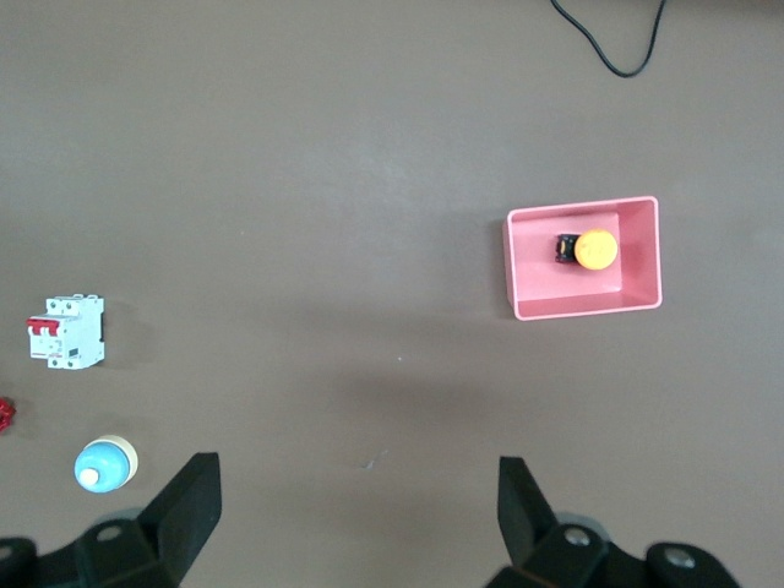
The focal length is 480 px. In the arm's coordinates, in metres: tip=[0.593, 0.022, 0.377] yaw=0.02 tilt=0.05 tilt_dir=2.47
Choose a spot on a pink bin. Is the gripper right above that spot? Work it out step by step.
Pink bin: at (545, 288)
Where the gripper would land: (396, 321)
Offset right in the picture ≈ 0.167 m
Offset up in the picture ≈ 0.036 m
Picture right, in the arm's axes = (cos(yaw), sin(yaw)) = (cos(0.02), sin(0.02)) = (1.000, 0.020)
Picture up, in the arm's axes = (-sin(yaw), cos(yaw)) = (-0.020, 1.000)
Move = offset right × picture right + offset up × picture up = 0.167 × (1.000, 0.020) + 0.036 × (-0.020, 1.000) = (0.166, 0.039) m
Target = tip + move = (0.593, 0.022) + (0.166, 0.039) = (0.759, 0.061) m
Distance to move = √(0.166² + 0.039²) = 0.171 m
Lined up (within 0.02 m)? 0.171 ≥ 0.02, so no
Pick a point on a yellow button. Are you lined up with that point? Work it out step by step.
Yellow button: at (597, 245)
Where the gripper would land: (396, 321)
Offset right in the picture ≈ 0.193 m
Offset up in the picture ≈ 0.082 m
Picture right, in the arm's axes = (cos(yaw), sin(yaw)) = (cos(0.02), sin(0.02)) = (1.000, 0.020)
Picture up, in the arm's axes = (-sin(yaw), cos(yaw)) = (-0.020, 1.000)
Move = offset right × picture right + offset up × picture up = 0.193 × (1.000, 0.020) + 0.082 × (-0.020, 1.000) = (0.191, 0.086) m
Target = tip + move = (0.593, 0.022) + (0.191, 0.086) = (0.784, 0.108) m
Distance to move = √(0.191² + 0.086²) = 0.209 m
Lined up (within 0.02 m)? 0.209 ≥ 0.02, so no
